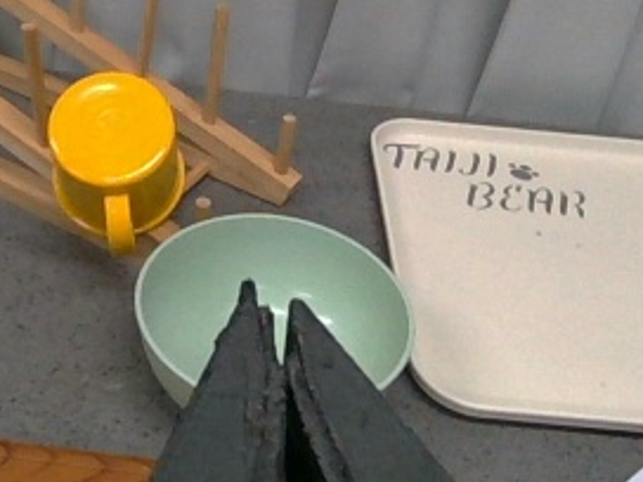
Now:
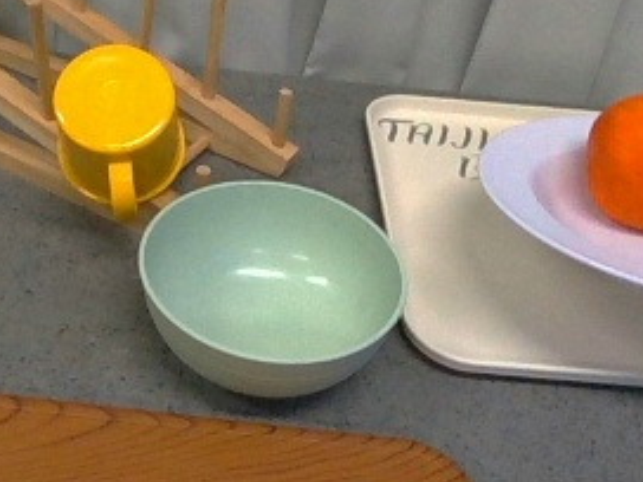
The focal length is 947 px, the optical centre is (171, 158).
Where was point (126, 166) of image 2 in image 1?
[123, 199]
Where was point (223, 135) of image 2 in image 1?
[224, 161]
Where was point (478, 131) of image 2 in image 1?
[487, 157]
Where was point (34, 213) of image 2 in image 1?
[28, 242]
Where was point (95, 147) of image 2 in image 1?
[91, 180]
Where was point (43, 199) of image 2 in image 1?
[38, 227]
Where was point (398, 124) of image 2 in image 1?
[404, 149]
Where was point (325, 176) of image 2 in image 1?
[328, 203]
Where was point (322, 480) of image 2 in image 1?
out of view
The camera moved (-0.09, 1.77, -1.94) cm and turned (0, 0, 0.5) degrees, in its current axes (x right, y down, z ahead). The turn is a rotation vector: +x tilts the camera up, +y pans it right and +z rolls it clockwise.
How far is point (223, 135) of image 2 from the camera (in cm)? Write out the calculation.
Match in image 1: (224, 161)
Lens distortion: small
Corrected for the turn = (224, 161) rotated by (0, 0, -0.5) degrees = (224, 161)
Parallax in y = 161 - 135 = 26 px
Pixels from centre = 161 - 158 = 3 px
Depth = (focal length * move down - pixels from centre * move ahead) / parallax = (947 * 1.77 - 3 * (-1.94)) / 26 = (1676.19 - (-5.82)) / 26 = 1682.01 / 26 = 64.7 cm
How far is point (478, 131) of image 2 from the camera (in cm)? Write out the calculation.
Match in image 1: (487, 157)
Lens distortion: small
Corrected for the turn = (487, 157) rotated by (0, 0, -0.5) degrees = (487, 154)
Parallax in y = 154 - 131 = 23 px
Pixels from centre = 154 - 158 = -4 px
Depth = (focal length * move down - pixels from centre * move ahead) / parallax = (947 * 1.77 - (-4) * (-1.94)) / 23 = (1676.19 - 7.76) / 23 = 1668.43 / 23 = 72.5 cm
